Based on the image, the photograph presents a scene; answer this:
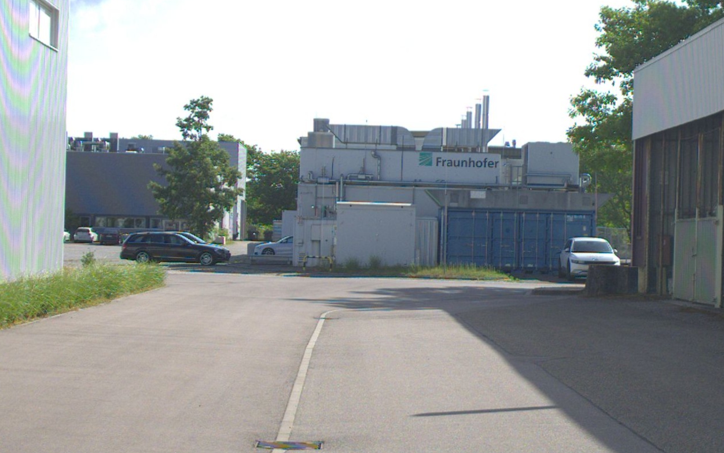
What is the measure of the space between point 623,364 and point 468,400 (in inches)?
203

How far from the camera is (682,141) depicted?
49793 mm

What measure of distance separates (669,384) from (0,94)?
71.3 ft

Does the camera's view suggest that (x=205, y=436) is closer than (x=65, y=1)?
Yes

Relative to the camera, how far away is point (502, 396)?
18806 mm

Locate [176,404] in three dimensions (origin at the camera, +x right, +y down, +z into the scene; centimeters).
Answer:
(-164, 156, 1756)

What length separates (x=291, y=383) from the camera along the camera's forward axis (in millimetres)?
20404

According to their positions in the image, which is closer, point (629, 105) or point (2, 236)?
point (2, 236)

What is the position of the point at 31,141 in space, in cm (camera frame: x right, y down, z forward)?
(-705, -181, 4247)

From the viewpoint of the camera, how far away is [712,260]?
42.1 m

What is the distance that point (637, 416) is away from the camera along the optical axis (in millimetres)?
16697

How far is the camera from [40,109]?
43482 mm

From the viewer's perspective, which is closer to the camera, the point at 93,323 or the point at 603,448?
the point at 603,448

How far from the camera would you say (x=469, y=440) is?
15.0m

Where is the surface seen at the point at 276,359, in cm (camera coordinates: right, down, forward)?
(-102, 159, 2390)

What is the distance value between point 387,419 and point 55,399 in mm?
2950

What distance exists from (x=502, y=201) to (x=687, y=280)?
33730mm

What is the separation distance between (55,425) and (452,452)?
3.20m

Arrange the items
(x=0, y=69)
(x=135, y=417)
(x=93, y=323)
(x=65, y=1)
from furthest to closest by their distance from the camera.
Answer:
(x=65, y=1)
(x=0, y=69)
(x=93, y=323)
(x=135, y=417)

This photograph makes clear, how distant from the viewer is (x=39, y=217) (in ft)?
144

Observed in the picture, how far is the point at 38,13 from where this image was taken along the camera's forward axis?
4291cm

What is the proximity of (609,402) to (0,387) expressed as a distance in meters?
5.56

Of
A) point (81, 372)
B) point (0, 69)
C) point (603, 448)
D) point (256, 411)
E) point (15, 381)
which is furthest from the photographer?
point (0, 69)
